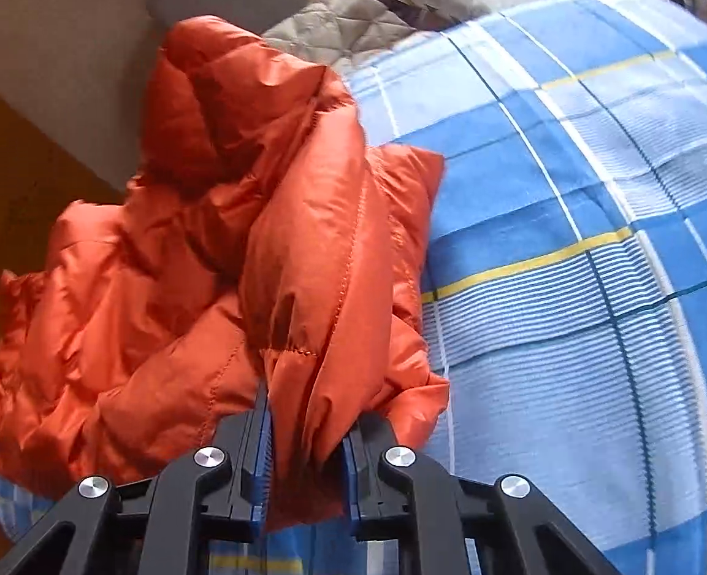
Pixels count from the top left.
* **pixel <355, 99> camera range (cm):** 38.2
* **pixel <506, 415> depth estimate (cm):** 16.6
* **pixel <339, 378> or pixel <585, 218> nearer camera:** pixel <339, 378>
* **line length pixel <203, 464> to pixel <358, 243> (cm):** 7.4
